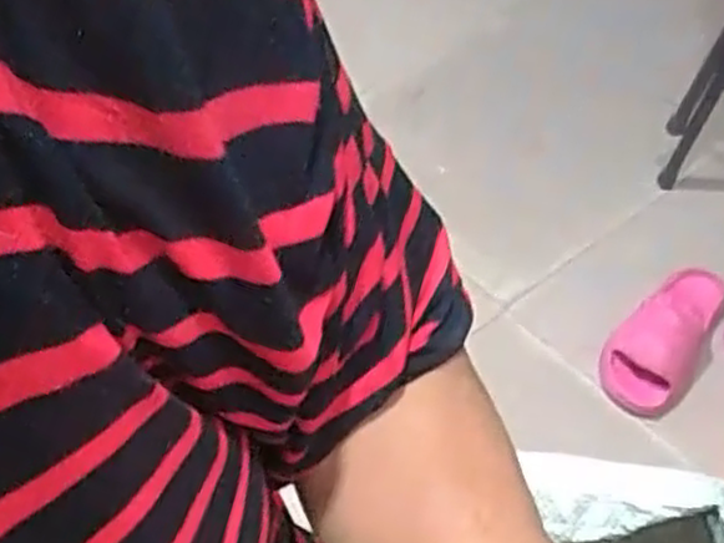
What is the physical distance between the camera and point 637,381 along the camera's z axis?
42.29 inches

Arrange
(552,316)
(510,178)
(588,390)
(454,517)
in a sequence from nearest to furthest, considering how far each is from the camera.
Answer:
1. (454,517)
2. (588,390)
3. (552,316)
4. (510,178)

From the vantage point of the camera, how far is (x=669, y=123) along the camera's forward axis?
4.261 feet

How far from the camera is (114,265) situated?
18.6 cm

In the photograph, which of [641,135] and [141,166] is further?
[641,135]

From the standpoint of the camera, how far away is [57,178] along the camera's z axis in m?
0.17

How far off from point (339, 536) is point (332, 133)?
0.511 feet

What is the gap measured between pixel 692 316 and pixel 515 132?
18.80 inches

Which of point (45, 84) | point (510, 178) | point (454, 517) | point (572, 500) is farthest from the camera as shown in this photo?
point (510, 178)

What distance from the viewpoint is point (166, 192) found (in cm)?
18.4

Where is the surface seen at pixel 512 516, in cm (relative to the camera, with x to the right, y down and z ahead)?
(5.0, 8.2, 30.2)

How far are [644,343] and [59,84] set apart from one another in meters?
1.00

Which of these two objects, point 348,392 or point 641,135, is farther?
point 641,135

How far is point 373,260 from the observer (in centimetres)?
26.9

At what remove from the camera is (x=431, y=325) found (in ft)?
1.04

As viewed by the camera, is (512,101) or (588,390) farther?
(512,101)

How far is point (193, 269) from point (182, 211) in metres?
0.02

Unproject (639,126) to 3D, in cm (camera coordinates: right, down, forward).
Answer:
(42.5, -22.3, 137.3)

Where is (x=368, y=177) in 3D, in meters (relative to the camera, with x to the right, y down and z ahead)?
(0.002, -0.028, 0.265)

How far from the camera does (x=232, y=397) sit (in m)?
0.25

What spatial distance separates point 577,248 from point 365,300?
3.667 ft

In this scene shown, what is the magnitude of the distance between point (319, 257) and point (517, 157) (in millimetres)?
1250

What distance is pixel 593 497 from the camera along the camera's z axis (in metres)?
0.54
